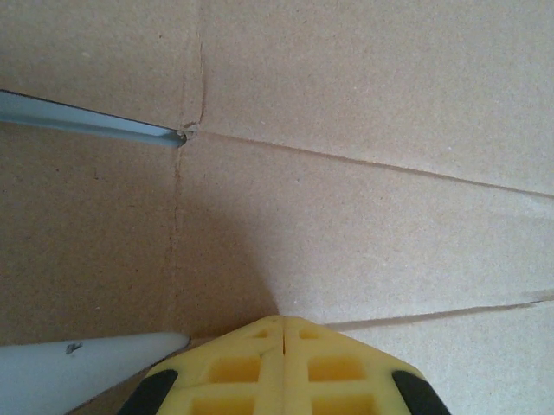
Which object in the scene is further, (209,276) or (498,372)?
(498,372)

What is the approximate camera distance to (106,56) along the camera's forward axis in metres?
0.076

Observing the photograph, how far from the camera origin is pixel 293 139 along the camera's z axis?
0.097 m

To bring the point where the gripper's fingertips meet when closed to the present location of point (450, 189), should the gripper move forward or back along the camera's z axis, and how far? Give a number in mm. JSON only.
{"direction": "forward", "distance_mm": 36}

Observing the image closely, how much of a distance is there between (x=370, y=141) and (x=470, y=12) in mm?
76

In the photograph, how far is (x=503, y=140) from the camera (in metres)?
0.146

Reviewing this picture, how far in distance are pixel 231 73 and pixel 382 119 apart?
0.174ft

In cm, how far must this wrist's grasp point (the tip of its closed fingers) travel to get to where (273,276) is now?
1.6

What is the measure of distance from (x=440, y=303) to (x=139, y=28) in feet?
0.431

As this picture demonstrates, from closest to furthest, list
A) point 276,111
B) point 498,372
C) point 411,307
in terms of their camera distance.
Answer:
point 276,111 → point 411,307 → point 498,372

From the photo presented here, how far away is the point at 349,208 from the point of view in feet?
0.352

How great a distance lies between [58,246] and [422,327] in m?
0.118

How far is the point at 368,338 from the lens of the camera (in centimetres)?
11.2

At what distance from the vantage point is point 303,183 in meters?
0.099

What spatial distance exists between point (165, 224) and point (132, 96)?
0.031 metres

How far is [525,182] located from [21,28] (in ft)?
0.616

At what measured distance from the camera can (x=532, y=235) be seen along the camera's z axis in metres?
0.158

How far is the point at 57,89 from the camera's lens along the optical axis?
0.073 meters

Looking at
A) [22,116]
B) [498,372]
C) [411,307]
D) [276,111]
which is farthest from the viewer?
[498,372]

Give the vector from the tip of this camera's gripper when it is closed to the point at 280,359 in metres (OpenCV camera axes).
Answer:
(0.000, -0.004, -0.025)

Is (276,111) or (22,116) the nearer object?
(22,116)

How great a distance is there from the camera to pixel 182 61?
8.3 cm

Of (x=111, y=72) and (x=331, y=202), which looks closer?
(x=111, y=72)

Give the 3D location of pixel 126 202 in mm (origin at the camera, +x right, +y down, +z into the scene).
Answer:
(-35, -2, 81)

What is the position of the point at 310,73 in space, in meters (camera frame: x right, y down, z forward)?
(0.010, -0.040, 0.099)

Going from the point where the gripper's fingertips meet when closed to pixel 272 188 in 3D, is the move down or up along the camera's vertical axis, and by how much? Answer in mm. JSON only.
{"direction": "up", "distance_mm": 40}

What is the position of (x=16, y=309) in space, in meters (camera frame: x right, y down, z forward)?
(-0.056, 0.022, 0.074)
